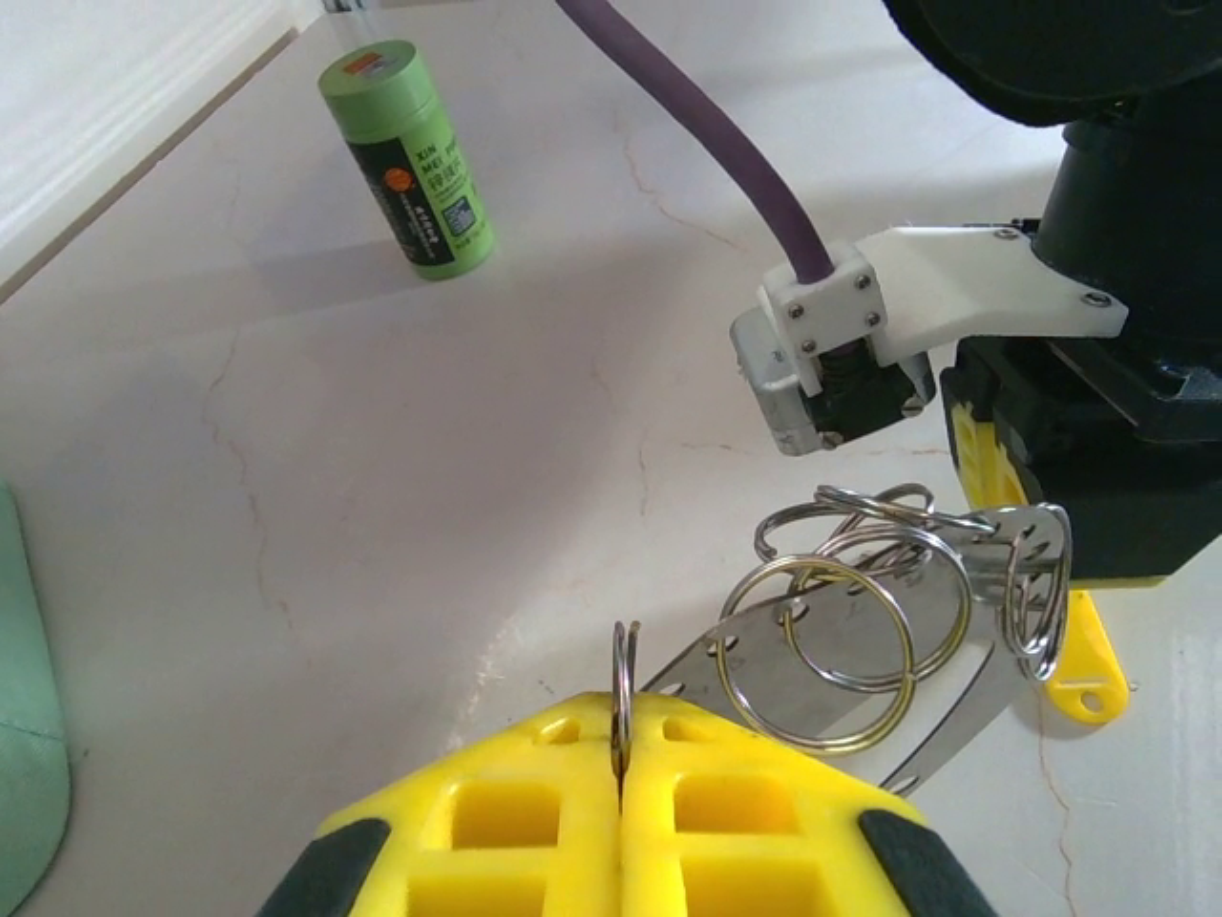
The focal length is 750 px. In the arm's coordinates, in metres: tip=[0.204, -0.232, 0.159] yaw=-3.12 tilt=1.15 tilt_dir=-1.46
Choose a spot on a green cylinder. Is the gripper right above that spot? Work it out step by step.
Green cylinder: at (379, 94)
Going straight down, the gripper lands: below the picture
Offset right in the picture ~ -0.115 m
Offset up in the picture ~ 0.304 m
Picture right, in the arm's axes = (cos(yaw), sin(yaw)) = (cos(-3.12), sin(-3.12)) = (-1.000, -0.022)
Picture up, in the arm's axes = (-sin(yaw), cos(yaw)) = (0.022, -1.000)
Move = offset right * picture right + offset up * picture up = -0.115 * (-1.000, -0.022) + 0.304 * (0.022, -1.000) = (0.122, -0.301) m
Target = tip + move = (0.204, -0.232) + (0.122, -0.301) = (0.326, -0.533) m
Distance to move = sqrt(0.122**2 + (-0.301)**2) = 0.325 m
Lined up (within 0.02 m)? 0.325 >= 0.02, so no
